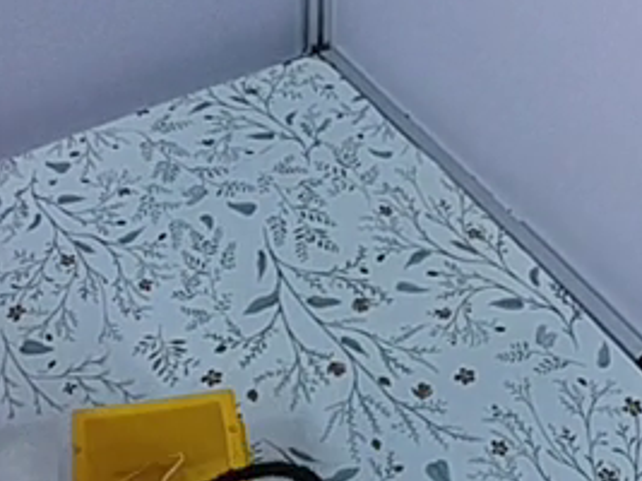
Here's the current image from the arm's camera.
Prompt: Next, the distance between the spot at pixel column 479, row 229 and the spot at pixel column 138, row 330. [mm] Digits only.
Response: 344

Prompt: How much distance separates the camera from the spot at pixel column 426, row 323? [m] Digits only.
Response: 0.718

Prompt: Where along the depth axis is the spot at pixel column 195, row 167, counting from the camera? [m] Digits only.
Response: 0.877

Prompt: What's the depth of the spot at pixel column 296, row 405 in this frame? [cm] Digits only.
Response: 65.9

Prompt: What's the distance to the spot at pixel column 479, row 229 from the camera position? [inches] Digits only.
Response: 31.6

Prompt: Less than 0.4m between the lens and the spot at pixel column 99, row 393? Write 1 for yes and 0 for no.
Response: 0

